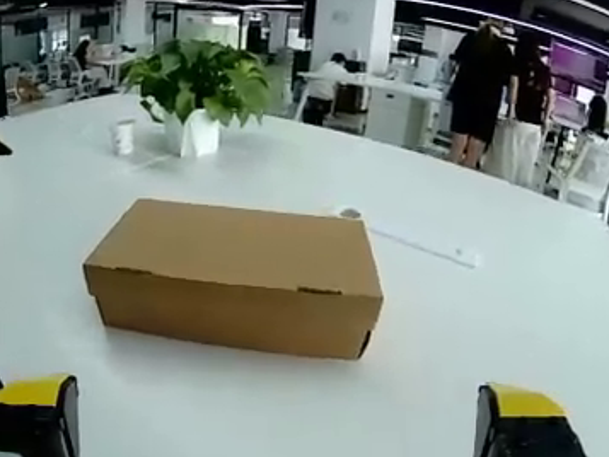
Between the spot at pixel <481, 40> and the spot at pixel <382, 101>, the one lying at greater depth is the spot at pixel <382, 101>.
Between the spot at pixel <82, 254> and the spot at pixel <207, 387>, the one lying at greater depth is the spot at pixel <82, 254>.
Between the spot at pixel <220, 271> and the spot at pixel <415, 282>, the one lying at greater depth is the spot at pixel <415, 282>.
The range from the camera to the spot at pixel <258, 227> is 41 cm.
